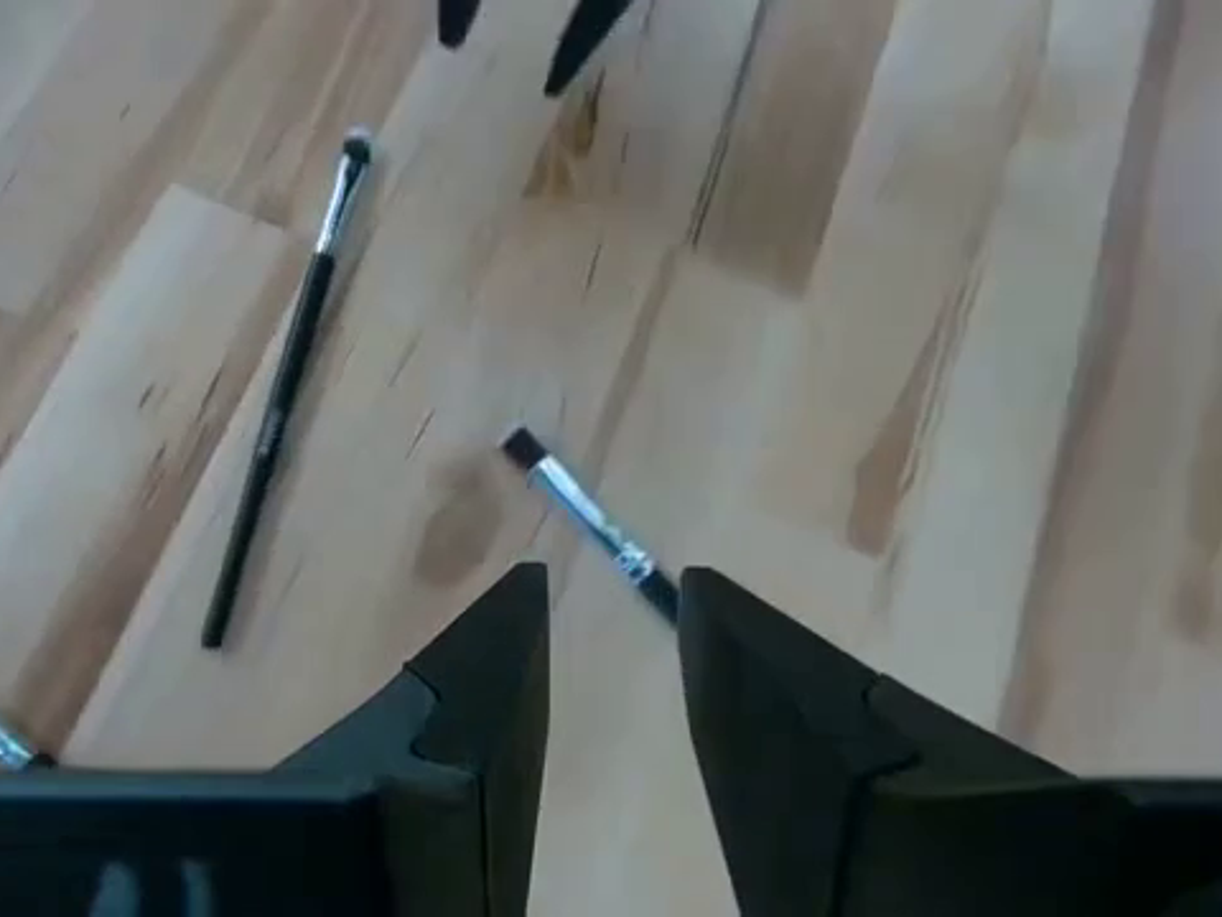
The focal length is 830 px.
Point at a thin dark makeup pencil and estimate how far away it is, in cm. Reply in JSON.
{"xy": [357, 149], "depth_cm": 22.8}
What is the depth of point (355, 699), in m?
0.20
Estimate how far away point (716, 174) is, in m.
0.25
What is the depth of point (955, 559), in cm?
23.2
